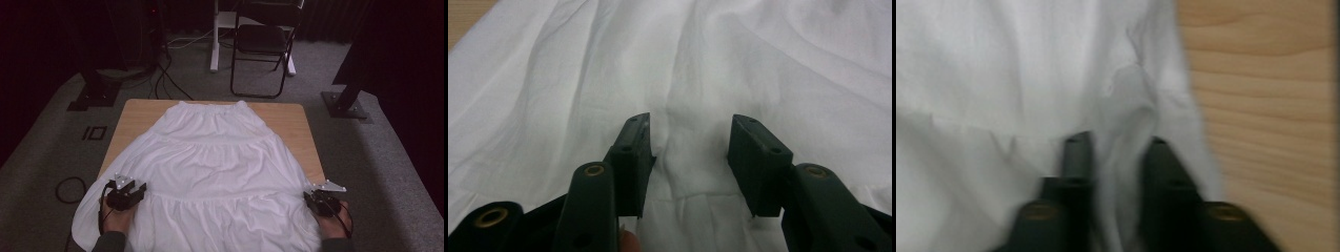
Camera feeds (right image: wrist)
the spot at pixel 1153,13 z distance from camera ... 0.141 m
the skirt at 947,78 z distance from camera ... 0.116 m
the spot at pixel 1054,144 z distance from camera ... 0.110 m
